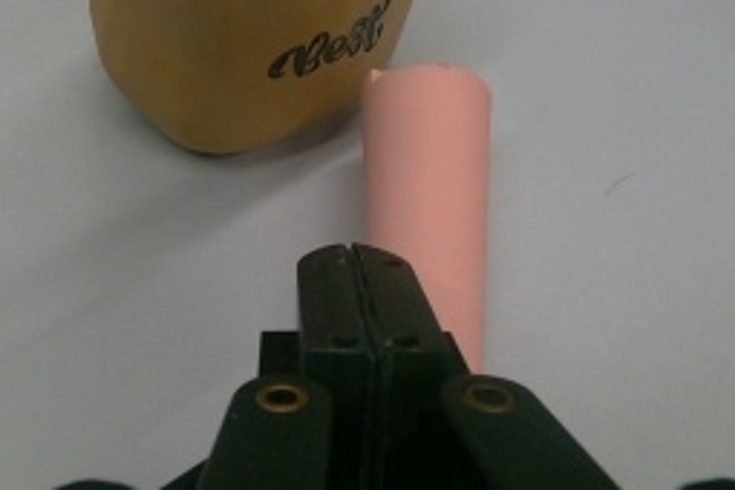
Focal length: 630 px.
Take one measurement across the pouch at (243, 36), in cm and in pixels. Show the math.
Real span ≈ 7.6 cm
Edge pixels: (96, 36), (399, 36)
Span in pixels = 399 - 96 = 303 px
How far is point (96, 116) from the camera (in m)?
0.17
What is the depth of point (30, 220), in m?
0.16
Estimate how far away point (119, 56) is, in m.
0.15
